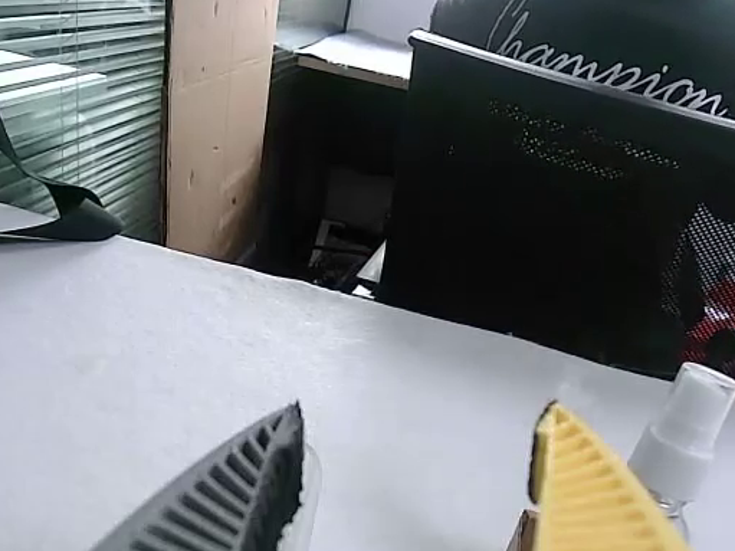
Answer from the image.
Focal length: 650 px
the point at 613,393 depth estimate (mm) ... 463
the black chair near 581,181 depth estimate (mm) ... 527
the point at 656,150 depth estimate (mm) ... 490
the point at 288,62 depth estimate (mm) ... 1489
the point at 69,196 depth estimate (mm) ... 548
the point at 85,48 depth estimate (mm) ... 794
